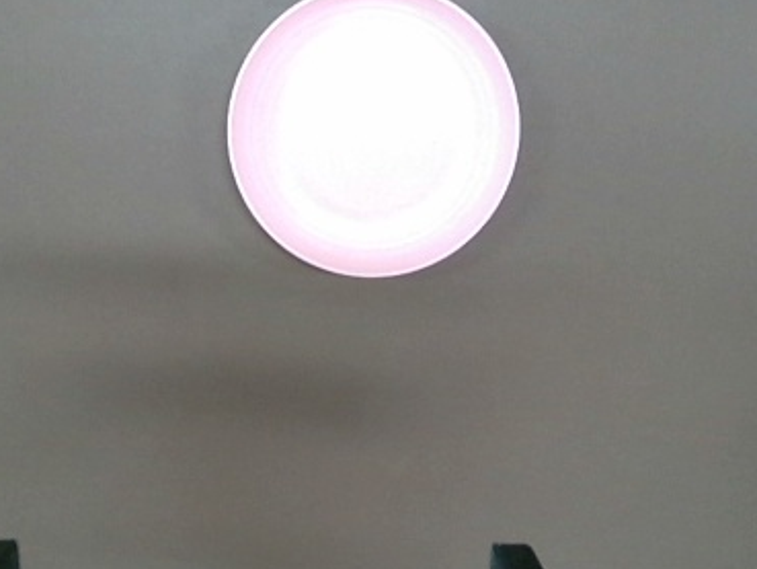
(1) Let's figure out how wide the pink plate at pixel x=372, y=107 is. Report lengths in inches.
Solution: I'd say 7.8 inches.
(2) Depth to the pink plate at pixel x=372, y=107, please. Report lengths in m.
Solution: Close to 0.550 metres.
